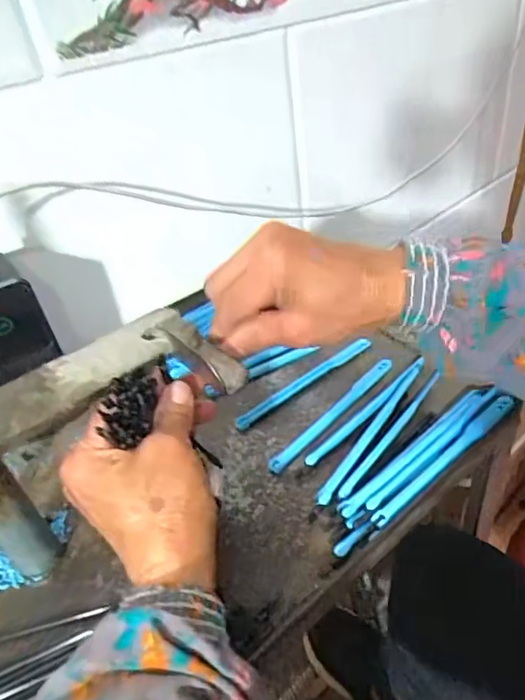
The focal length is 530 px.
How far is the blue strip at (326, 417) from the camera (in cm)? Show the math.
Edges: (270, 471), (391, 361)
Real size ≈ 13.0 cm
Size in pixels = sqrt((391 - 270)^2 + (471 - 361)^2) = 164 px
Distance from the camera = focal length * real size / size in pixels = 530 * 13.0 / 164 = 42.0 cm
